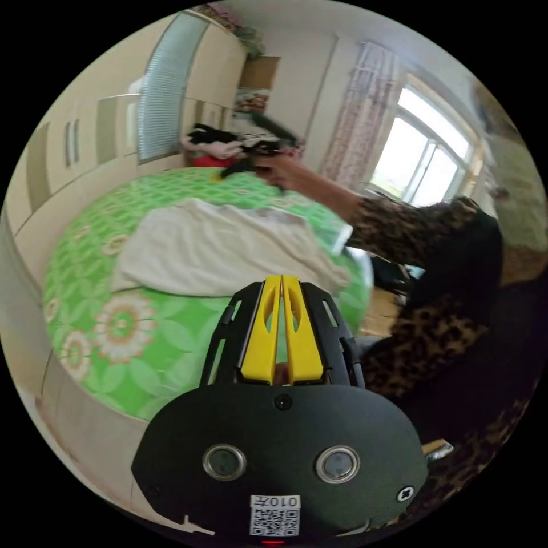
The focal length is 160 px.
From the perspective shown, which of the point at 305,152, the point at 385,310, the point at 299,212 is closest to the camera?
the point at 299,212

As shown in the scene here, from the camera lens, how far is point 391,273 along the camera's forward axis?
3.102 ft

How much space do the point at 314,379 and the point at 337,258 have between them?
0.408 m

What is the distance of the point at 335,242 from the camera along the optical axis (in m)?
0.480

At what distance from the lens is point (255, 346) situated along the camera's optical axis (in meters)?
0.072

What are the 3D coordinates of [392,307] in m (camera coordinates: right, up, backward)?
(0.741, -0.177, -0.844)

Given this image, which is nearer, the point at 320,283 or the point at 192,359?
the point at 192,359

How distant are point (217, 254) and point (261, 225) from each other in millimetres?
154

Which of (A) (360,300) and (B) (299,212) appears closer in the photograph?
(A) (360,300)

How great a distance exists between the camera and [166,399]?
5.47 inches

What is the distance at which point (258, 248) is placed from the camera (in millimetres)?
371

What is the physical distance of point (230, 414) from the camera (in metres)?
0.041

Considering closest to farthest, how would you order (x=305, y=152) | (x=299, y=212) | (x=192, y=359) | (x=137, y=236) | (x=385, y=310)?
(x=192, y=359) < (x=137, y=236) < (x=299, y=212) < (x=385, y=310) < (x=305, y=152)

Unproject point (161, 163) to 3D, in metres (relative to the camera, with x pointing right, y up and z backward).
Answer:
(-0.872, 0.884, -0.837)

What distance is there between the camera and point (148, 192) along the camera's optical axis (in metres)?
0.472

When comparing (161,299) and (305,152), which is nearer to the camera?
(161,299)

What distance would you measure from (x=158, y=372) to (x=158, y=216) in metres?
0.417

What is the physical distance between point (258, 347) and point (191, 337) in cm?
18.3

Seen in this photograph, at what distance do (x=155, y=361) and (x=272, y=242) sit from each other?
34.8 centimetres

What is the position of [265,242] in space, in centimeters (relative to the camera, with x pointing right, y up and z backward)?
(-2.5, 9.0, -39.1)

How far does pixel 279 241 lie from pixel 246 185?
1.499 feet

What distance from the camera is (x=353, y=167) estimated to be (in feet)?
5.089

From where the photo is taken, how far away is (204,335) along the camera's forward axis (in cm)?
21.2
